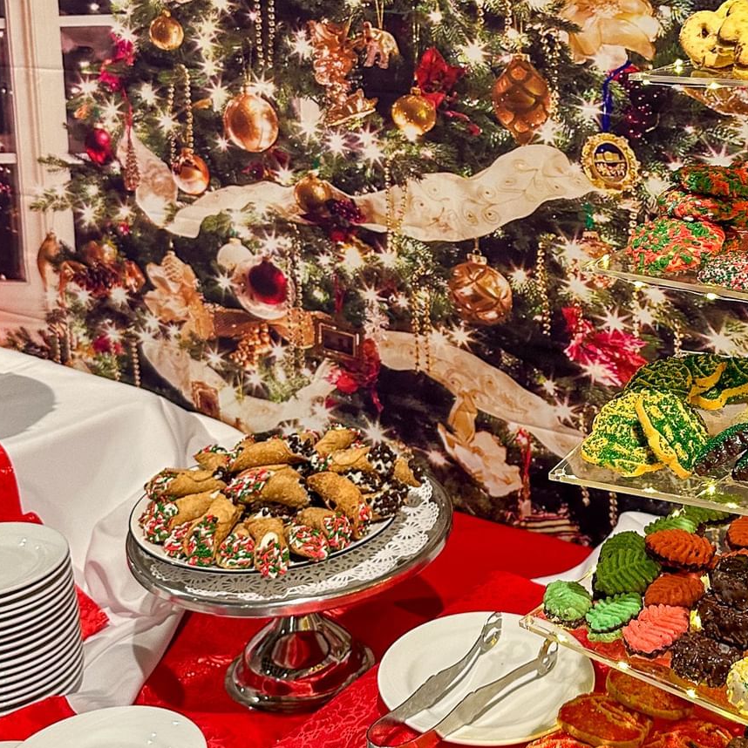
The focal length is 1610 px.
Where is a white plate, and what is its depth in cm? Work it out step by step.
Position in the image: (296, 562)
Edges: (136, 538), (384, 531)
Span in the image = sqrt((384 - 136)**2 + (538 - 531)**2) = 248 px
True span ~ 24.0 cm
Distance = focal length * true span / span in the image = 1610 * 24.0 / 248 = 155.8 cm
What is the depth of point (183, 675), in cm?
163.1
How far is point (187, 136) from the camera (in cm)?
215.2
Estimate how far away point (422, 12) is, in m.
1.888
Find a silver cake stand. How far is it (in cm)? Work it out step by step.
Position in the image: (303, 604)
Edges: (185, 608), (446, 534)
Span in the image = sqrt((446 - 185)**2 + (608 - 534)**2) = 271 px
True span ~ 26.4 cm
Distance = focal length * true span / span in the image = 1610 * 26.4 / 271 = 156.8 cm
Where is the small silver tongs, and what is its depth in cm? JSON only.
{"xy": [459, 716], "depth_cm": 135.3}
